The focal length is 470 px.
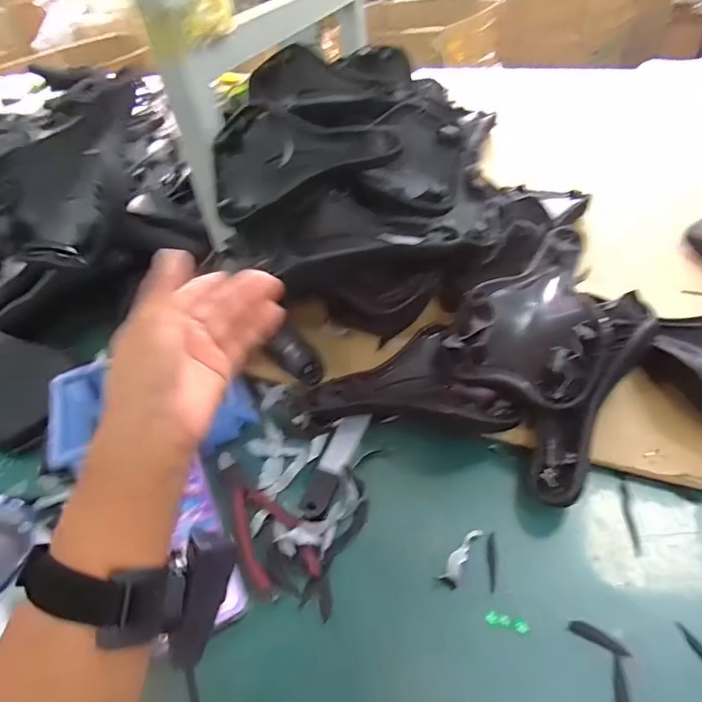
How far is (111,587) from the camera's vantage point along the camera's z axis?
23.3 cm

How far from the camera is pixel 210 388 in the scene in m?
0.292

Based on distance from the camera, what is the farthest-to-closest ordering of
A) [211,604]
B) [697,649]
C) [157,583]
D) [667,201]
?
[667,201], [697,649], [211,604], [157,583]

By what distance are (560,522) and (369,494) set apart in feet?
0.548

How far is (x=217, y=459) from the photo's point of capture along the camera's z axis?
18.69 inches

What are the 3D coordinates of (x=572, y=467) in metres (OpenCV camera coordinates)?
(0.189, 0.100, 0.400)

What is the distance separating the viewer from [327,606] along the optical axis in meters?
0.379

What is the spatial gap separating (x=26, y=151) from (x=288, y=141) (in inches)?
9.90

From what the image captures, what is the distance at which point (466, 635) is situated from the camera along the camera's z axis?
0.358 meters

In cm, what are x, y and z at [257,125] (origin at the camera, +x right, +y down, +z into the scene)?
(-10.7, -25.6, 53.1)

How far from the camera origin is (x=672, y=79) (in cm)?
116.2

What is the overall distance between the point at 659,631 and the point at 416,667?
0.181m

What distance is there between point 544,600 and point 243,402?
0.323m

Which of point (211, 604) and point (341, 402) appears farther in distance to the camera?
point (341, 402)

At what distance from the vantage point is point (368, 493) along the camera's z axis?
0.437 meters

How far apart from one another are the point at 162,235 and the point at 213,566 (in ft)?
1.577

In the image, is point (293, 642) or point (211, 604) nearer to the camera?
point (211, 604)

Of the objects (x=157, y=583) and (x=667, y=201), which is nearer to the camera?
(x=157, y=583)

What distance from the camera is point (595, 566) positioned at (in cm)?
37.8

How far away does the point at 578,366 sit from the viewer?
1.355 feet

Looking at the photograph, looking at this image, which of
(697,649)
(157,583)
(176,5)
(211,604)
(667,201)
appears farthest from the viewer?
(667,201)

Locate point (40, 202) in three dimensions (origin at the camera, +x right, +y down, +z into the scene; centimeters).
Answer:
(-28.4, -13.6, 42.8)

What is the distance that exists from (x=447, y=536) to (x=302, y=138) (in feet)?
1.421
